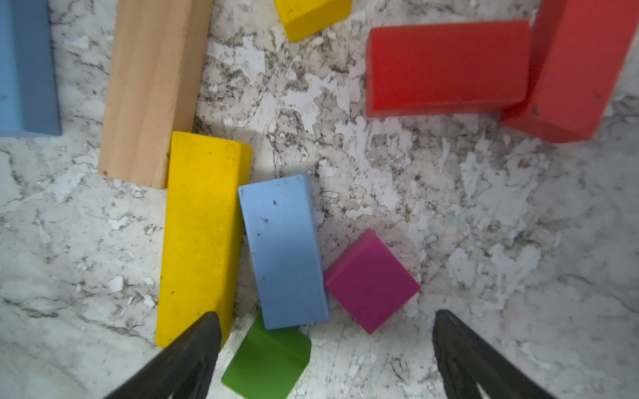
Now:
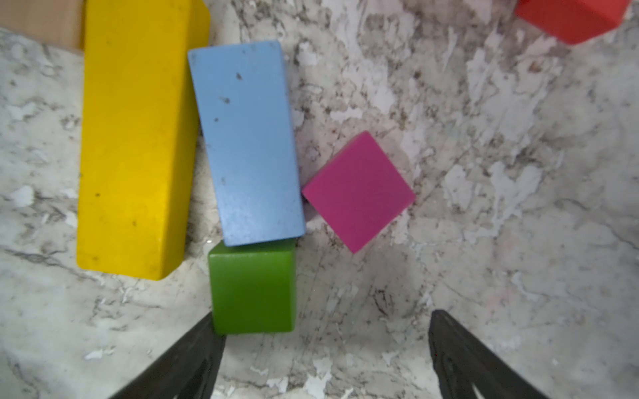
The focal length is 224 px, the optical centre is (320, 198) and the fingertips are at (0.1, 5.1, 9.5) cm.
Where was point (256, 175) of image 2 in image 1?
[288, 274]
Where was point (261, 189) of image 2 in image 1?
[292, 284]
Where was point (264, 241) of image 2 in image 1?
[295, 326]
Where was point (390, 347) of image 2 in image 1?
out of view
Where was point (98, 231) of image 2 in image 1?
[172, 319]
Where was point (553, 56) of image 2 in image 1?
[540, 153]
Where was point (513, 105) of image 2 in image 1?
[507, 196]
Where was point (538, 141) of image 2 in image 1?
[534, 224]
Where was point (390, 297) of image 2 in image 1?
[405, 364]
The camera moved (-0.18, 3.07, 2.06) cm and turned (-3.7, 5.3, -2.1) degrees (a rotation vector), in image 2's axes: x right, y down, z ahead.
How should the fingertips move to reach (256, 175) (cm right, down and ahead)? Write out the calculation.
In image 1: (288, 274)
Lens distortion: small, but non-square pixels can throw off triangulation
Depth ≈ 7.6 cm
Right of the camera = (x − centre x) × depth ÷ focal length = (256 − 320) × 7.6 ÷ 224 = -2.2 cm
Down from the camera = (y − centre y) × depth ÷ focal length = (175 − 198) × 7.6 ÷ 224 = -0.8 cm
Offset = (right, down, depth) − fingertips = (-2.2, -0.8, 7.6) − (0.1, 5.1, 9.5) = (-2.3, -5.9, -1.9) cm
Is that point where the fingertips would close? no
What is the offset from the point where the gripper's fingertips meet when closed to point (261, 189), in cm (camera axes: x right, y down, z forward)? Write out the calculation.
In image 1: (292, 284)
Lens distortion: small, but non-square pixels can throw off triangulation
Depth ≈ 7.7 cm
Right of the camera = (x − centre x) × depth ÷ focal length = (261 − 320) × 7.7 ÷ 224 = -2.0 cm
Down from the camera = (y − centre y) × depth ÷ focal length = (189 − 198) × 7.7 ÷ 224 = -0.3 cm
Offset = (right, down, depth) − fingertips = (-2.0, -0.3, 7.7) − (0.1, 5.1, 9.5) = (-2.1, -5.4, -1.8) cm
Is that point where the fingertips would close? no
